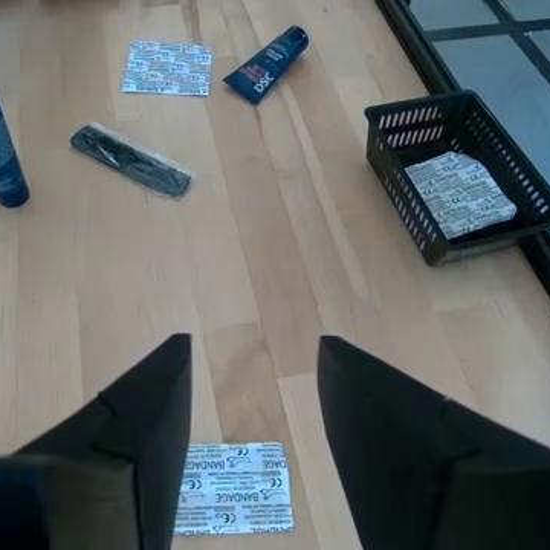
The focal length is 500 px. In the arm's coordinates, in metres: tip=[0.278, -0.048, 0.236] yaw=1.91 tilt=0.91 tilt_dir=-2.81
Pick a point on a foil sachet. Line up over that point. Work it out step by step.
Foil sachet: at (236, 488)
Spot straight below the gripper: (224, 502)
Offset right in the picture ≈ 0.008 m
Offset up in the picture ≈ 0.009 m
Picture right, in the arm's axes = (cos(yaw), sin(yaw)) = (cos(1.91), sin(1.91)) = (-0.333, 0.943)
Picture up, in the arm's axes = (-sin(yaw), cos(yaw)) = (-0.943, -0.333)
Move = offset right × picture right + offset up × picture up = 0.008 × (-0.333, 0.943) + 0.009 × (-0.943, -0.333) = (-0.011, 0.005) m
New position = tip + move = (0.278, -0.048) + (-0.011, 0.005) = (0.267, -0.043) m
Distance to move = √((-0.011)² + 0.005²) = 0.012 m
Lined up before the move (within 0.02 m)? 0.012 < 0.02, so yes
